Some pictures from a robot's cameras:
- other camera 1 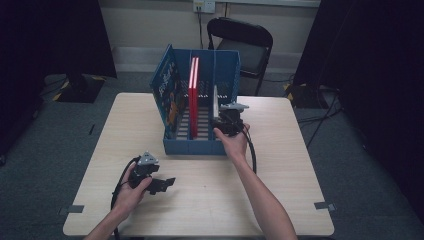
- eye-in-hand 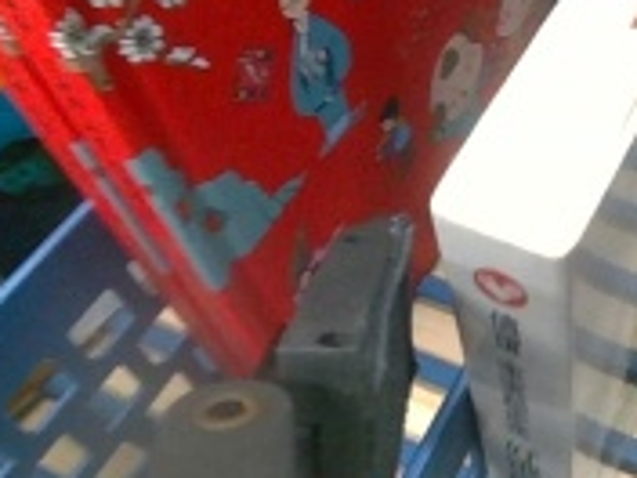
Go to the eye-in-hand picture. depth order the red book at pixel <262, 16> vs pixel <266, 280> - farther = pixel <266, 280>
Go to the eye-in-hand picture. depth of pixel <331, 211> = 18.4cm
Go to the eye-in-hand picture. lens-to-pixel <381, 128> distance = 19.0cm
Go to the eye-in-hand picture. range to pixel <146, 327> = 18.9cm
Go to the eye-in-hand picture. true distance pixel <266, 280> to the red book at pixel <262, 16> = 5.6cm
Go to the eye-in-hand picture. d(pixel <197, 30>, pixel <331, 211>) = 6.1cm
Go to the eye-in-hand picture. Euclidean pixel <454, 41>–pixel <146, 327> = 10.3cm
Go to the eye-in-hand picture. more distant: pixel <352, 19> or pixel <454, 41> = pixel <454, 41>
